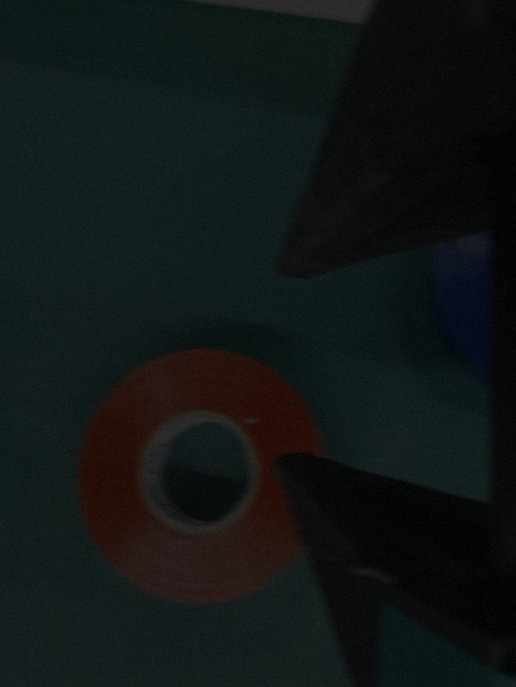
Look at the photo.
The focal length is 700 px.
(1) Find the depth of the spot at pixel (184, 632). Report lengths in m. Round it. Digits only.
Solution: 0.22
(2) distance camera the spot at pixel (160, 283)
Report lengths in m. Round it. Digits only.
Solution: 0.24
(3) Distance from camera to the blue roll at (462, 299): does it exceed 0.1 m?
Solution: yep
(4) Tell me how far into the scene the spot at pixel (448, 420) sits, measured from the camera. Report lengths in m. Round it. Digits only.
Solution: 0.22
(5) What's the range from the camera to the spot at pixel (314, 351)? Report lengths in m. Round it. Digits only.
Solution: 0.23
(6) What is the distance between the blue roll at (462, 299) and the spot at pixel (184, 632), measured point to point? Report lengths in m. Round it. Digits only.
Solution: 0.13
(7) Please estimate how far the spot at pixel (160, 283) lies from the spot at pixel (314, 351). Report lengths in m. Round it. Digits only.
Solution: 0.06
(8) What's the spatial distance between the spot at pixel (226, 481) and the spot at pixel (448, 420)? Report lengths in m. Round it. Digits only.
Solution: 0.07
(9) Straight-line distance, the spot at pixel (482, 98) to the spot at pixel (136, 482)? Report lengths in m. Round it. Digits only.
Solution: 0.16
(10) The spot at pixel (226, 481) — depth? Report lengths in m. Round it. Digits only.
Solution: 0.22
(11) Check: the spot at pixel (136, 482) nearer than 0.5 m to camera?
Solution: yep
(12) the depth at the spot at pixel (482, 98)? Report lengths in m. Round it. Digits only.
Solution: 0.08
